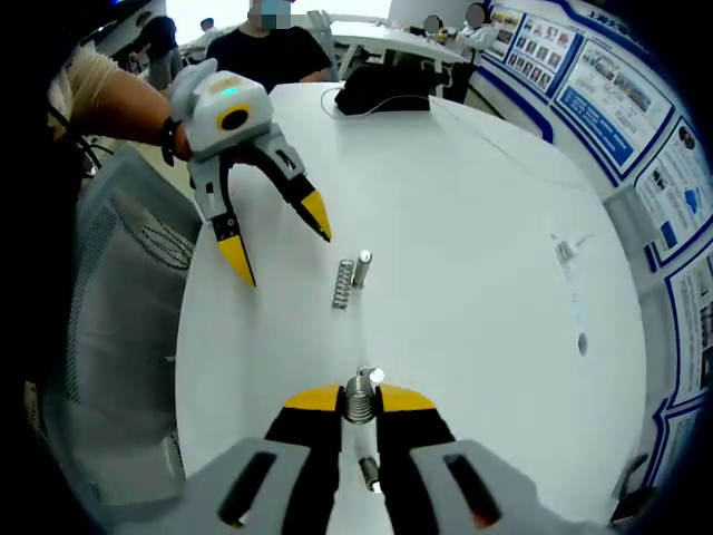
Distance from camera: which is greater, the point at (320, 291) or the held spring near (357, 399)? The point at (320, 291), I'd say.
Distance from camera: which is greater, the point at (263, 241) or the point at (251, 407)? The point at (263, 241), I'd say.
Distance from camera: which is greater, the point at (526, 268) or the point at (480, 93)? The point at (480, 93), I'd say.
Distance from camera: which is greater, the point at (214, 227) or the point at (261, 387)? The point at (261, 387), I'd say.
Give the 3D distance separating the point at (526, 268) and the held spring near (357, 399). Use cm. 32.9 cm
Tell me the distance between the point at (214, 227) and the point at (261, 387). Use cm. My estimate is 15.5 cm.
